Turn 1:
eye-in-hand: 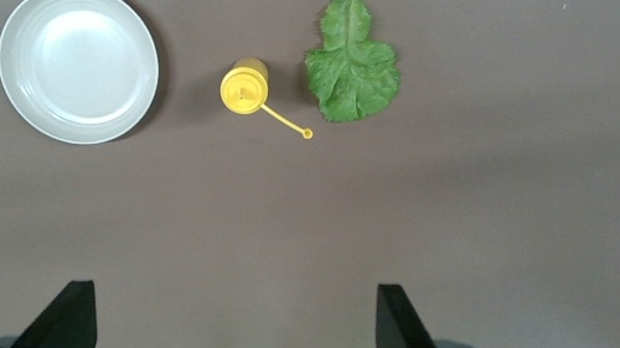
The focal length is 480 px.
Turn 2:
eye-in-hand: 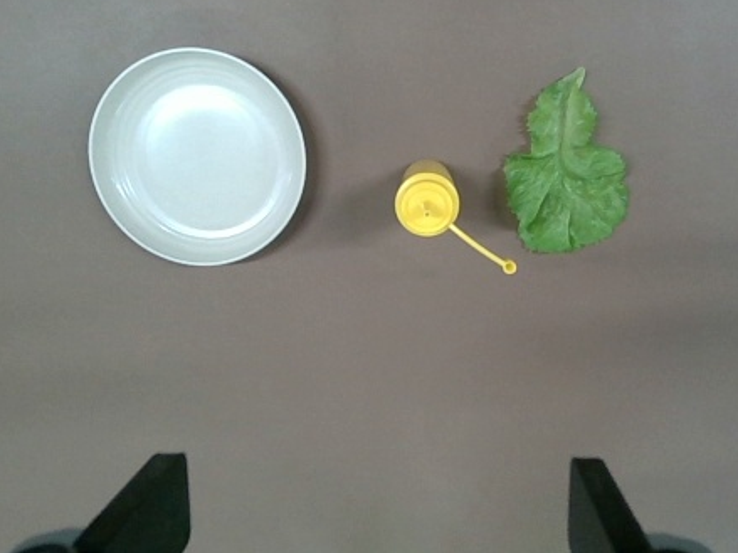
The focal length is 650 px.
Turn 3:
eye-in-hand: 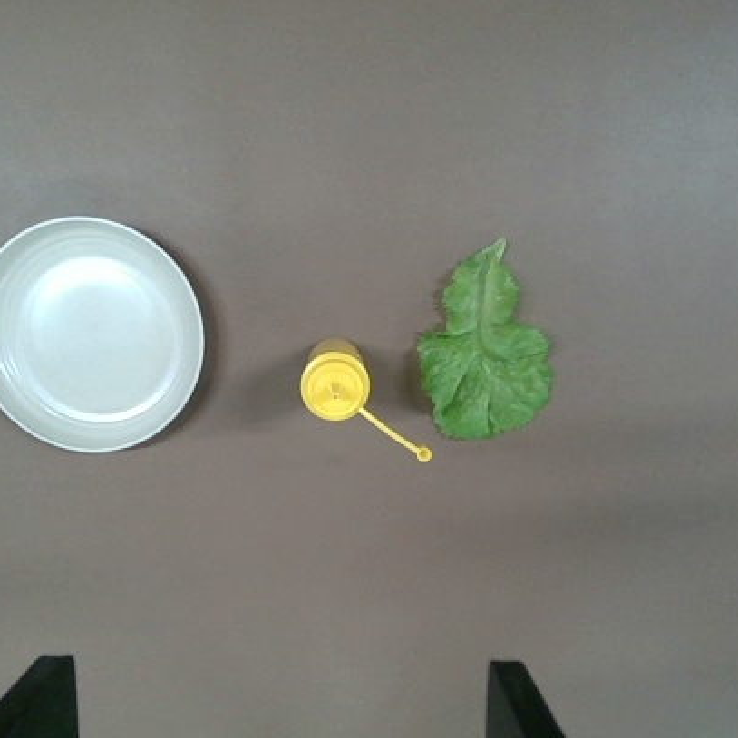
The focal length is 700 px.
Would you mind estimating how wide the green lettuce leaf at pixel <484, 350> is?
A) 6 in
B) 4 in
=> B
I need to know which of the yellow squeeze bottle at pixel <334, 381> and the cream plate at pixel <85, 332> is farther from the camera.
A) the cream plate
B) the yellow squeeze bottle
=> A
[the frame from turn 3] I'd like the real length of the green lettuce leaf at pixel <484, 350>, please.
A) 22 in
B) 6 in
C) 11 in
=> B
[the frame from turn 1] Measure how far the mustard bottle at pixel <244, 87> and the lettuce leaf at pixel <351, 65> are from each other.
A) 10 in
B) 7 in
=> B
